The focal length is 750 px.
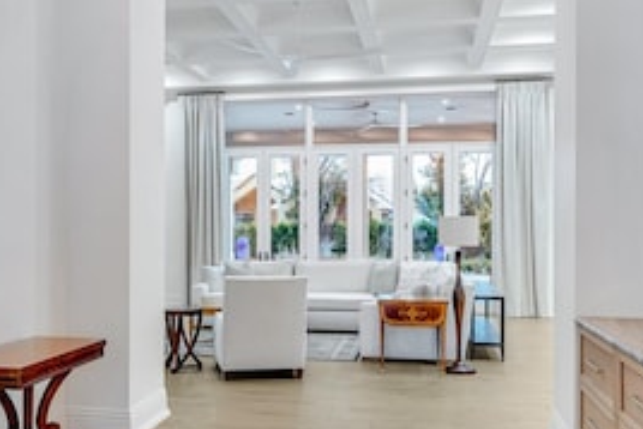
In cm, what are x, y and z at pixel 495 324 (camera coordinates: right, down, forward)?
(193, 125, 850)

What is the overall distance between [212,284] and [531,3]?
15.1ft

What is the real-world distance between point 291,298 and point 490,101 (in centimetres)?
571

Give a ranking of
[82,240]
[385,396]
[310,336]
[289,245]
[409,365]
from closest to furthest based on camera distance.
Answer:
[82,240]
[385,396]
[409,365]
[310,336]
[289,245]

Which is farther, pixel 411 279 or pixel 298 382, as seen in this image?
pixel 411 279

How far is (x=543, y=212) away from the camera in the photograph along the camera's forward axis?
10.2 m

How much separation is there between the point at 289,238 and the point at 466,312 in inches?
171

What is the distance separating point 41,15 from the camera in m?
4.25

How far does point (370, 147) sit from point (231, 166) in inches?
81.5

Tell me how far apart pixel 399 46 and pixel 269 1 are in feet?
8.24

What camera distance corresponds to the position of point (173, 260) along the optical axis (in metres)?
10.9

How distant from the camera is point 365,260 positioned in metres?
10.1

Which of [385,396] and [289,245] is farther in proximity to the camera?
[289,245]

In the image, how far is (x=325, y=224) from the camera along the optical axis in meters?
10.9

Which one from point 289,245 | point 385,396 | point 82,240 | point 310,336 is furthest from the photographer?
point 289,245

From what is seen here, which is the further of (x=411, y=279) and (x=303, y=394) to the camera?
(x=411, y=279)

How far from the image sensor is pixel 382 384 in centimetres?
601

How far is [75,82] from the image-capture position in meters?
4.44

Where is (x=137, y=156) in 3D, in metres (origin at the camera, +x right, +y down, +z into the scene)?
(-1.14, -0.35, 4.54)

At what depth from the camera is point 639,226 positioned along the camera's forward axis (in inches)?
159

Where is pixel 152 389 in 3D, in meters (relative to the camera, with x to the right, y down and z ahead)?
(-1.09, 1.13, 4.69)

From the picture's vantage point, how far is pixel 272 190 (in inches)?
434

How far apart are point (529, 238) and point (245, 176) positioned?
4.10m
